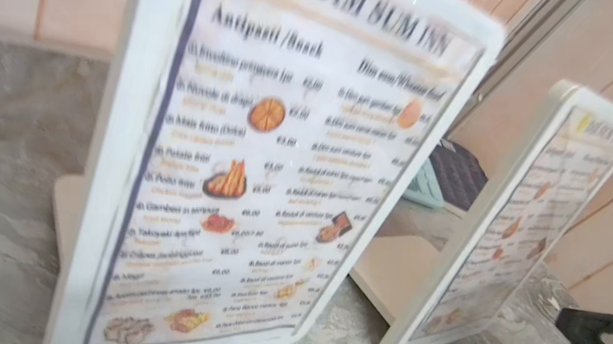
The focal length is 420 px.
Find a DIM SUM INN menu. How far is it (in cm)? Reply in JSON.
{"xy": [313, 81], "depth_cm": 16.0}
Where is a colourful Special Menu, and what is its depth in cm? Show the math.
Pixel: (583, 151)
Endpoints: (439, 336), (606, 120)
Apparent size = sqrt((606 - 439)^2 + (336 - 120)^2) = 273 px
True size ≈ 19.2 cm
Distance from the camera = focal length * true size / apparent size = 420 * 19.2 / 273 = 29.5 cm
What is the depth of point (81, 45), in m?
0.393
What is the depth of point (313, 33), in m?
0.147
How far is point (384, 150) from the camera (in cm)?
20.3
